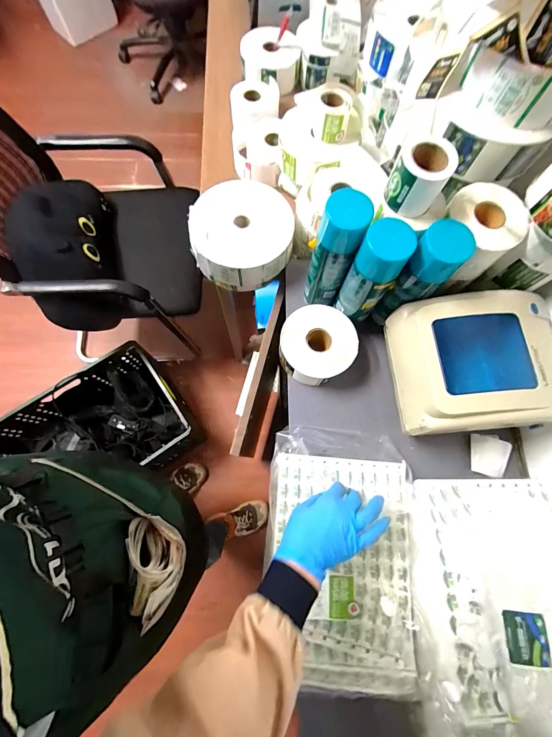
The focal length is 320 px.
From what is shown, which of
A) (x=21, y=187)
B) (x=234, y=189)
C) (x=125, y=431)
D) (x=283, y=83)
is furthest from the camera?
(x=125, y=431)

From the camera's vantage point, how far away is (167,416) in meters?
1.29

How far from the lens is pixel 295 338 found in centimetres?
55.4

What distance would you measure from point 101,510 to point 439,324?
52.1 centimetres

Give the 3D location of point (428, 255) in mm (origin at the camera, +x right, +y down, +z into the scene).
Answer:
(197, -146, 415)

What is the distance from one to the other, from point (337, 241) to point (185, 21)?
220.7 cm

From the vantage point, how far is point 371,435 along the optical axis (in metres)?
0.56

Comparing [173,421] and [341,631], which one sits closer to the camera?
[341,631]

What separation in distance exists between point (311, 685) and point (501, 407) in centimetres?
46.6

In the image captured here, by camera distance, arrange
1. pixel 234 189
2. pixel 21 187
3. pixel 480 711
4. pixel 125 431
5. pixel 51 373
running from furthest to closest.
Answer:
pixel 51 373 → pixel 125 431 → pixel 21 187 → pixel 234 189 → pixel 480 711

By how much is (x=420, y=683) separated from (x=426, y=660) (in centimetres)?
3.0

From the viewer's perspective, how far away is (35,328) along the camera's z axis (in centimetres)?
147.3

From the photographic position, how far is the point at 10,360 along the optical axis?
1.44m

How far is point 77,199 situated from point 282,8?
31.97 inches

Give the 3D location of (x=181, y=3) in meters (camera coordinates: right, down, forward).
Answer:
(-0.478, -1.848, 1.627)

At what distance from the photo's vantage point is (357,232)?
416 mm

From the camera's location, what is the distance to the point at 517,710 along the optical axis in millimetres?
390

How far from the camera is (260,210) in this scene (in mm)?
613

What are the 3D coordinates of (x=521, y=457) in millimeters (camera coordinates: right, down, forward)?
(418, 152, 548)

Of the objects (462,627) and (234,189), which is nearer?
(462,627)

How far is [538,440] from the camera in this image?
0.54 meters

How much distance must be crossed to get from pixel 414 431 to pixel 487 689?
1.081 ft
